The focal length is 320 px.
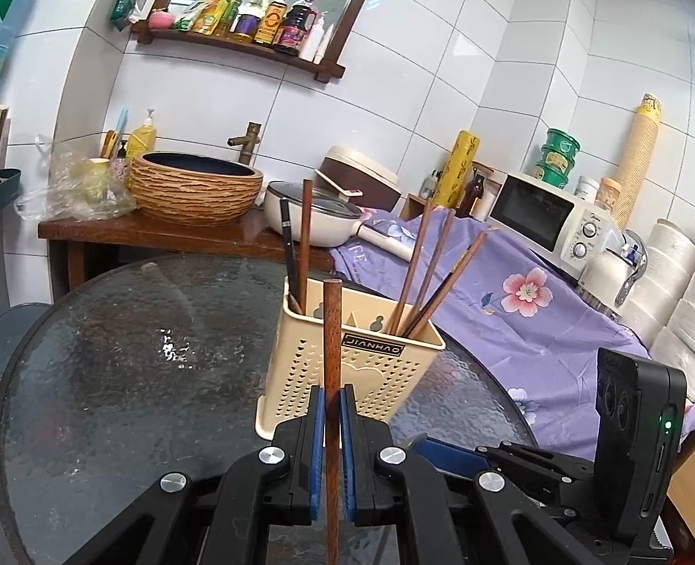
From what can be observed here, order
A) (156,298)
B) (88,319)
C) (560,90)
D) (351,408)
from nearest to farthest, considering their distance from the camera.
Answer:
(351,408) → (88,319) → (156,298) → (560,90)

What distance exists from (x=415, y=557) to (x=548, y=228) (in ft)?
3.614

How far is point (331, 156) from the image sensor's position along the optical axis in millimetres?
1041

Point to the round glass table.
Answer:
[127, 357]

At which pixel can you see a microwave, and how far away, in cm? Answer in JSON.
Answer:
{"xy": [543, 217], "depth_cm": 91.8}

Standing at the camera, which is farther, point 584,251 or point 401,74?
point 401,74

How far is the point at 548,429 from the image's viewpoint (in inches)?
23.40

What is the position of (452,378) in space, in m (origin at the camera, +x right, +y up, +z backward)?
(0.185, -0.165, -0.520)

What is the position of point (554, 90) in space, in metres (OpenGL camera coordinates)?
(0.880, 0.837, -0.961)

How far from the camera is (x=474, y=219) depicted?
45.47 inches

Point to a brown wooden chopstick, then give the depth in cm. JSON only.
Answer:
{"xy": [333, 357], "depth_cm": 11.8}

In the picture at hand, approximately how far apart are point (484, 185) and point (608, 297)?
670 mm

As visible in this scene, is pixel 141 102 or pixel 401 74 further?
pixel 401 74

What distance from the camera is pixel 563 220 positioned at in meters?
0.846

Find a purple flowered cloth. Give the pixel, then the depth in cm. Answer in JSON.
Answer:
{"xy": [517, 300], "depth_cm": 84.6}

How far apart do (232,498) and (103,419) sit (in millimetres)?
282

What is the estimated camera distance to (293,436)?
0.086m

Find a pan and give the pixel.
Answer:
(314, 212)

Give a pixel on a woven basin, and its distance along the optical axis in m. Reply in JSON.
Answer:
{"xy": [197, 188], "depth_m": 0.654}

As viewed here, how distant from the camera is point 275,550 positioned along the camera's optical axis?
186 mm

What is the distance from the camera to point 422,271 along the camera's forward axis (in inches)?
35.06

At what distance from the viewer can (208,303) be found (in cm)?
47.4

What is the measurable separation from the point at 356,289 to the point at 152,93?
0.945m
